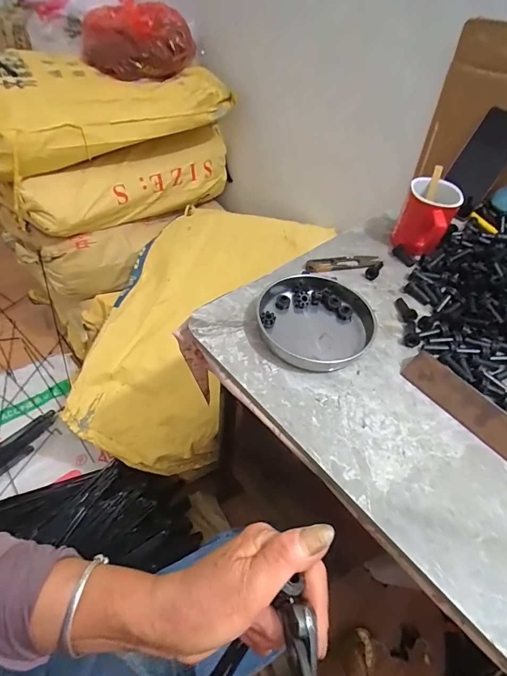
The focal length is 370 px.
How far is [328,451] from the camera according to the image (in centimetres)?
37.0

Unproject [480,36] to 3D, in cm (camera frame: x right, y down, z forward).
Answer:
(37.4, -49.6, 61.7)

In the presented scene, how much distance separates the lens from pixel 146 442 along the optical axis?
34.52 inches

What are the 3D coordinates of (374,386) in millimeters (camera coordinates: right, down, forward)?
(137, 55, 424)

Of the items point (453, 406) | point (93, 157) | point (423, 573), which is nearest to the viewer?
point (423, 573)

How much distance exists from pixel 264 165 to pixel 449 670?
1.516 meters

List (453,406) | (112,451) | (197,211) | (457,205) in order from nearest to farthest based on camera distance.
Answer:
1. (453,406)
2. (457,205)
3. (112,451)
4. (197,211)

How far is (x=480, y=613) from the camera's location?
0.294m

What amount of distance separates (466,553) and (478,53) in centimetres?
76.2

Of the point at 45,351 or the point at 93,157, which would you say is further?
the point at 45,351

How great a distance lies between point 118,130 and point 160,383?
64.6 cm

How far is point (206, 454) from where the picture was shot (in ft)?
3.076

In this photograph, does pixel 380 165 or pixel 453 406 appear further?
pixel 380 165

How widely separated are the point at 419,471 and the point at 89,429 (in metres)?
0.769

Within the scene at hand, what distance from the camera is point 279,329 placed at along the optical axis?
478 millimetres

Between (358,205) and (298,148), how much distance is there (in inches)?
13.15

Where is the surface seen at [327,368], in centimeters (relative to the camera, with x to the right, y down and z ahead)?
(8.6, 3.5, 43.4)

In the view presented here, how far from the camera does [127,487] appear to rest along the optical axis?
0.887m

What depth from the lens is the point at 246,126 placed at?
1.203 metres

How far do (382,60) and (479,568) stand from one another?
1.167 meters

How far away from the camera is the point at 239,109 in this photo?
115.3cm

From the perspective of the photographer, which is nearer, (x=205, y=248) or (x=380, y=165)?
(x=205, y=248)

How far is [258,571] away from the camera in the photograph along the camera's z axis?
0.227 metres
